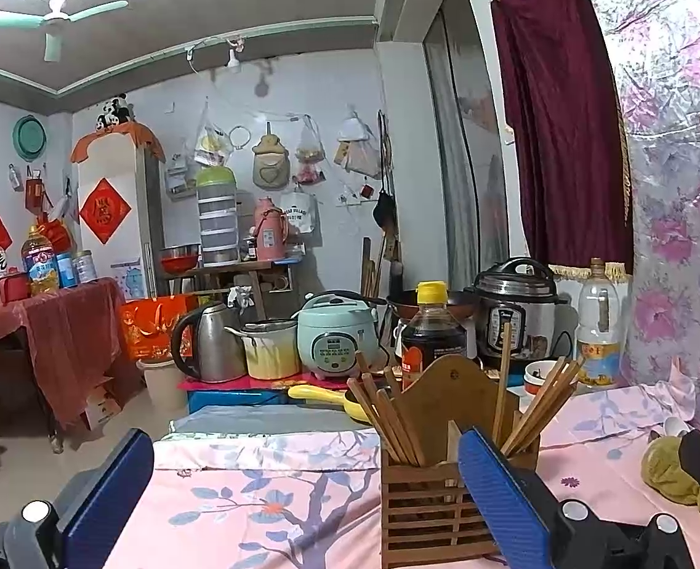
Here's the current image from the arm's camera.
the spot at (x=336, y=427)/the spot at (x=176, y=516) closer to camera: the spot at (x=176, y=516)
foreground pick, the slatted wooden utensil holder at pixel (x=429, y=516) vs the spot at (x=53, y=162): the slatted wooden utensil holder at pixel (x=429, y=516)
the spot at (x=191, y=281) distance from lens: 2.32 m
